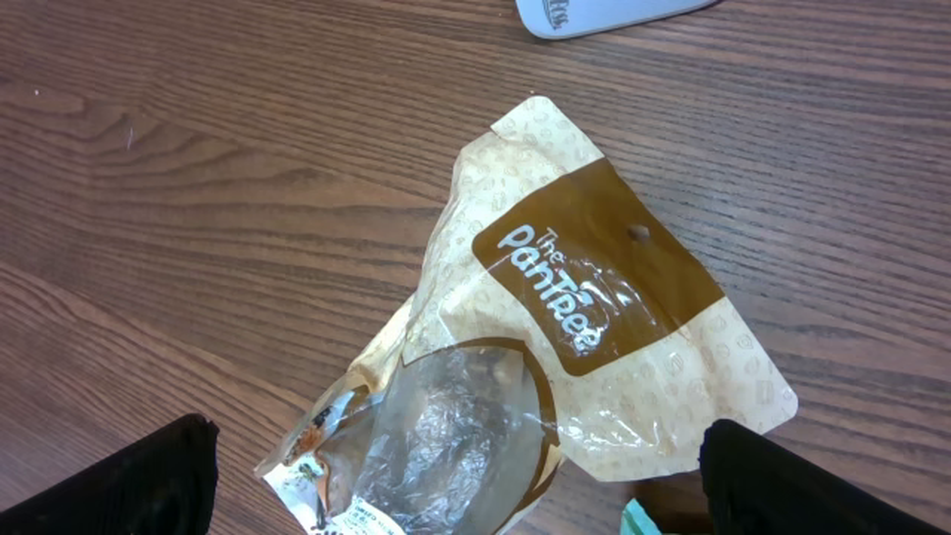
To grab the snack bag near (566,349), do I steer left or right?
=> From what I can see, right.
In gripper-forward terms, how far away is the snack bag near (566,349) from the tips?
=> Around 7.4 cm to go.
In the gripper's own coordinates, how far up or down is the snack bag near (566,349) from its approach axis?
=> Shift 2.9 cm down.
